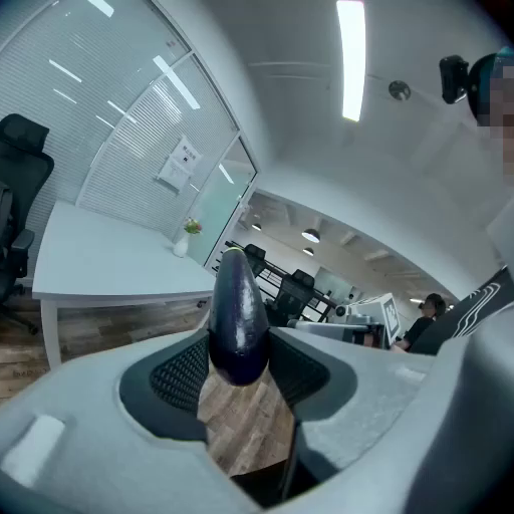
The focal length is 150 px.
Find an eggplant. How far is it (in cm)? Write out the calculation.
Position in the image: (239, 311)
Edges: (209, 317), (267, 317)
Size in the image = 267 - 209 = 58 px
Real size ≈ 4.2 cm
Depth = focal length * real size / size in the image = 150 * 4.2 / 58 = 10.9 cm
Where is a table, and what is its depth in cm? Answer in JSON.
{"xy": [114, 266], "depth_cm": 53.8}
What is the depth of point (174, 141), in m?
1.186
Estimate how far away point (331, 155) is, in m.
2.389
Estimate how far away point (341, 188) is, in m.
2.233
